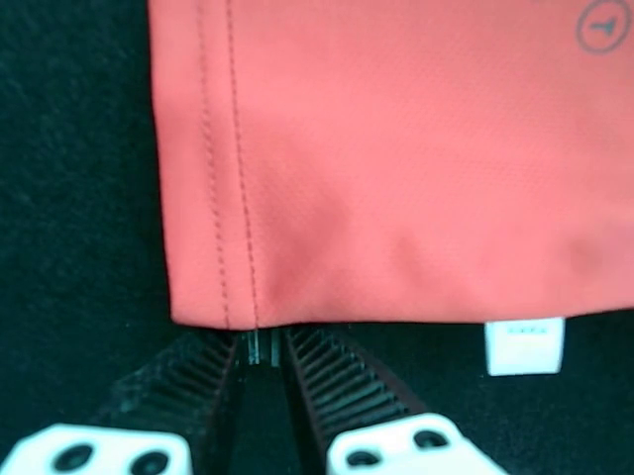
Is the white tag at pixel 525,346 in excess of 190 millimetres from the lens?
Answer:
no
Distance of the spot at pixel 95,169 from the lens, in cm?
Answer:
~11.0 centimetres
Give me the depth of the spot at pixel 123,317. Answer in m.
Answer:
~0.116 metres
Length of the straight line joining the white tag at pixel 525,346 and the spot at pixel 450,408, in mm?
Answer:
~27 millimetres
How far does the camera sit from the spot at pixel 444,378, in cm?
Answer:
~12.5 centimetres
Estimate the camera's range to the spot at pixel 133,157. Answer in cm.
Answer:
~11.0 centimetres
